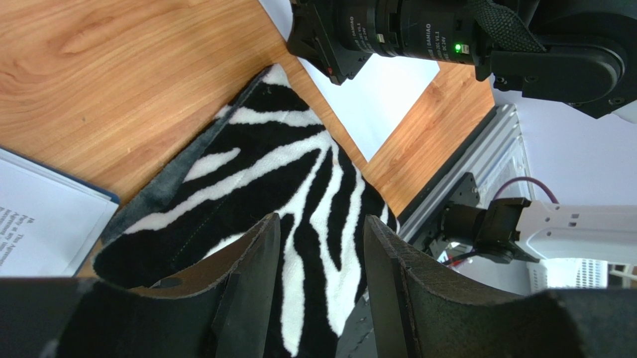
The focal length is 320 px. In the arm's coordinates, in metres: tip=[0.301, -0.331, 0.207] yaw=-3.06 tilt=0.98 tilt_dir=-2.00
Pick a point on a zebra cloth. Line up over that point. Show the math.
Zebra cloth: pixel (299, 156)
Where the gripper would land: (216, 194)
Error right in the picture ≈ 0.079 m
Error up in the picture ≈ 0.033 m
Picture right, in the arm's axes = (cos(yaw), sin(yaw)) = (cos(-3.06), sin(-3.06)) = (-0.997, -0.082)
Picture up, in the arm's axes = (-sin(yaw), cos(yaw)) = (0.082, -0.997)
Move = error right × picture right + error up × picture up = 0.079 × (-0.997, -0.082) + 0.033 × (0.082, -0.997) = (-0.076, -0.039) m
New position = tip + move = (0.301, -0.331) + (-0.076, -0.039) = (0.225, -0.370) m
Length of the move = √((-0.076)² + (-0.039)²) = 0.085 m
Lined up already (within 0.02 m)? 0.085 ≥ 0.02, so no
